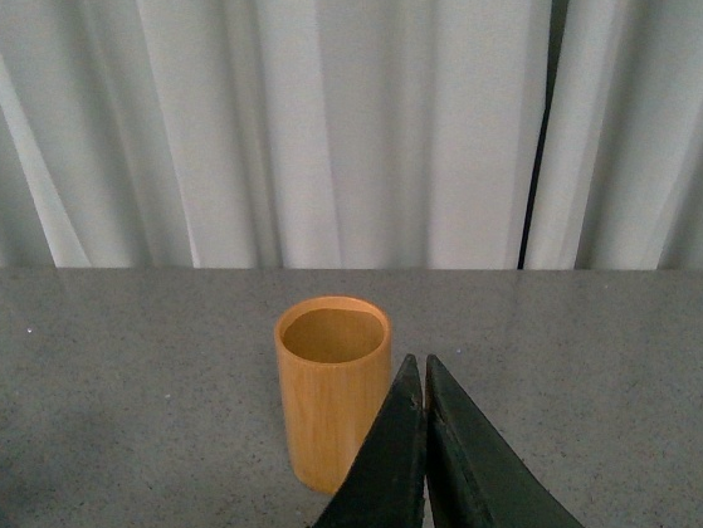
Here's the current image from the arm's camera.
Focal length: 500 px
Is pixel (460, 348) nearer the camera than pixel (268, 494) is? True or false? false
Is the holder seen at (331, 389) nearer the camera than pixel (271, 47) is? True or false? true
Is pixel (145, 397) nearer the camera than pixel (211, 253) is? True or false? true
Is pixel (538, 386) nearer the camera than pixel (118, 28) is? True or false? true
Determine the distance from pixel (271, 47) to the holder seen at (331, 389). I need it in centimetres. 37.9 cm
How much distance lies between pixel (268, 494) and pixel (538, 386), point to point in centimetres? 26.3 cm
